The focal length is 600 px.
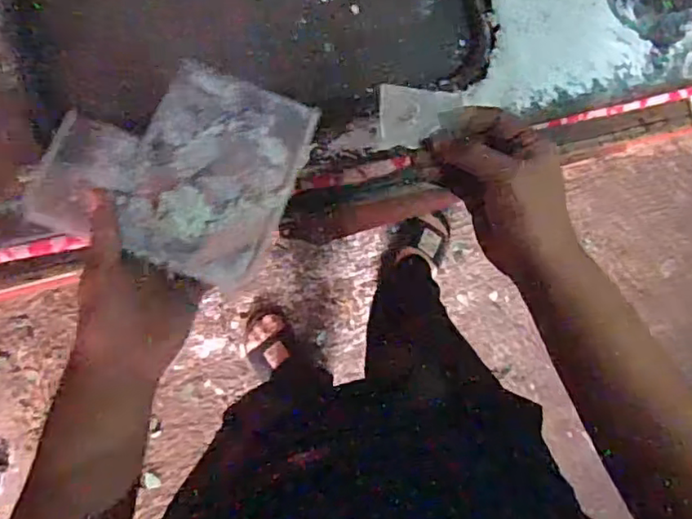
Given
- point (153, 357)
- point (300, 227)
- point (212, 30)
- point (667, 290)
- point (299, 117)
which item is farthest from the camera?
point (667, 290)

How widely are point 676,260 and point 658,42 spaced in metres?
0.957

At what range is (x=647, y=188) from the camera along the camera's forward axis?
1.393 meters

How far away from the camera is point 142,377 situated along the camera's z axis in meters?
0.410

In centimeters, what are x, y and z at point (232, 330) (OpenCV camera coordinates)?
(-23.7, 13.8, 127.8)

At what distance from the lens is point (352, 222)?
1.301 metres

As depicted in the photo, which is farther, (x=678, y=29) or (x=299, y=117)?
(x=678, y=29)

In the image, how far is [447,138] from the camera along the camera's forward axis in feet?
1.350

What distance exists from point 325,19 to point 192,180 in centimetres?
26.1

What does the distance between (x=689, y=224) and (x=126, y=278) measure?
1.400m

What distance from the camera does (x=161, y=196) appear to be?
0.420m

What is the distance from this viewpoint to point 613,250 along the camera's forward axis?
1.389 m

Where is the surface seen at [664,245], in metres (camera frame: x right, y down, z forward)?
(0.746, -0.041, 1.416)

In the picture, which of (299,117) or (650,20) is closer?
(299,117)

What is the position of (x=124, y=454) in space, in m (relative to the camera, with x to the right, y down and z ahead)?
(-0.140, 0.119, 0.402)

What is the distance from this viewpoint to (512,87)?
590mm

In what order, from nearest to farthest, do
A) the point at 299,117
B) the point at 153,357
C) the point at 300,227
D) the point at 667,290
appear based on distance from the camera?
the point at 153,357
the point at 299,117
the point at 300,227
the point at 667,290

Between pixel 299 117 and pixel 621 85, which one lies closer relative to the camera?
pixel 299 117

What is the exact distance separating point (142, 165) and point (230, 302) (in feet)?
2.827

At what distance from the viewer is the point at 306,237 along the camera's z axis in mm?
1297

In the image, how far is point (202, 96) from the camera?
44.9cm

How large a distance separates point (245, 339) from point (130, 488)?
34.64 inches

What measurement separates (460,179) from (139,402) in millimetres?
260
